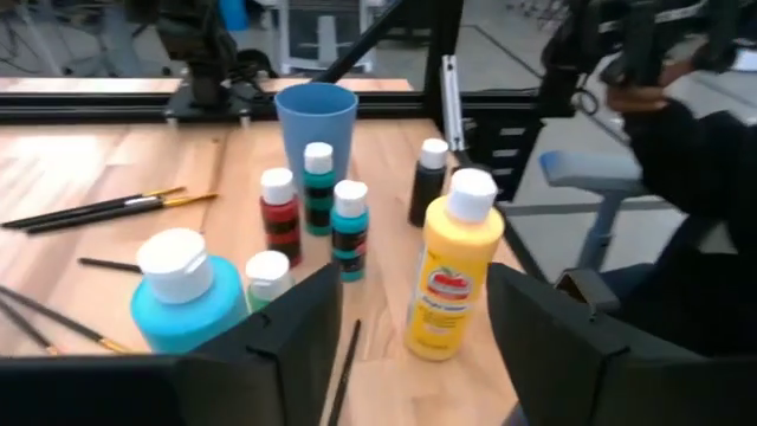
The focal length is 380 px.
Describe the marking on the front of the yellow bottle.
a red and white label

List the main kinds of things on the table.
paint bottles, paintbrushes, a cup

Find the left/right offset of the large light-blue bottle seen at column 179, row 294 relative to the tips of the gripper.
Around 100 millimeters left.

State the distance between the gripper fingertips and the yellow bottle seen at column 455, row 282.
About 147 millimeters straight-line.

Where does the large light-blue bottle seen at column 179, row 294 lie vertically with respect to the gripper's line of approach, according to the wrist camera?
The large light-blue bottle seen at column 179, row 294 is 35 millimeters down.

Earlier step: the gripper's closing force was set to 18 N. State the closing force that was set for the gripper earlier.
18 N

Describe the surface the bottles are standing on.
They are standing on a light wooden tabletop.

